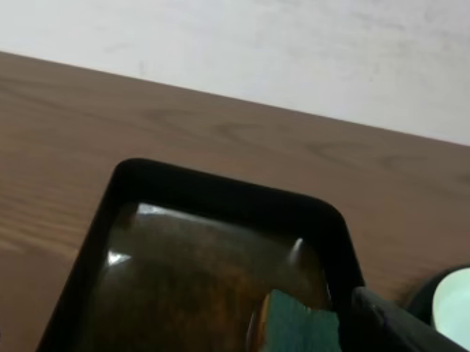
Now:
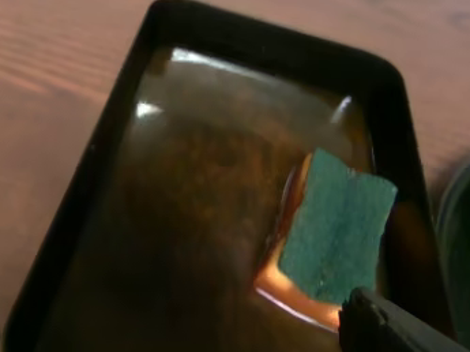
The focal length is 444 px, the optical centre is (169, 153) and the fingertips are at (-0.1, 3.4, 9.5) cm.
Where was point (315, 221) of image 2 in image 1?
out of view
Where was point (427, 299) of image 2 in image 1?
out of view
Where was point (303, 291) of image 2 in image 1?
out of view
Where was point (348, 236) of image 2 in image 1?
out of view
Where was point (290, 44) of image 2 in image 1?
[242, 194]
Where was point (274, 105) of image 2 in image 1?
[234, 250]
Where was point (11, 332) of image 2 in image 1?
out of view
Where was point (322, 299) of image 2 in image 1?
out of view
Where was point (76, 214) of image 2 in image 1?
out of view
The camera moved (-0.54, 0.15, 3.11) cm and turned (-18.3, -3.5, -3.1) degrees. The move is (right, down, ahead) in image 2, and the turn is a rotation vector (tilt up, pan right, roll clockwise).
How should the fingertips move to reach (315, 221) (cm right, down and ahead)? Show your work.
In image 1: out of view, so can't triangulate
Estimated depth ≈ 23.1 cm
Right of the camera = (x − centre x) × depth ÷ focal length = (315 − 169) × 23.1 ÷ 444 = 7.6 cm
Down from the camera = (y − centre y) × depth ÷ focal length = (221 − 153) × 23.1 ÷ 444 = 3.5 cm
From the fingertips = (right, down, depth) − fingertips = (7.6, 3.5, 23.1) − (-0.1, 3.4, 9.5) = (7.7, 0.1, 13.6) cm
Between the fingers? no
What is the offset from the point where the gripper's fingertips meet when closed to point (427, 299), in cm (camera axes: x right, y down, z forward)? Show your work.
In image 1: out of view, so can't triangulate
Estimated depth ≈ 21.6 cm
Right of the camera ≈ 12.7 cm
Down from the camera ≈ 7.2 cm
From the fingertips = (right, down, depth) − fingertips = (12.7, 7.2, 21.6) − (-0.1, 3.4, 9.5) = (12.8, 3.8, 12.1) cm
Between the fingers? no
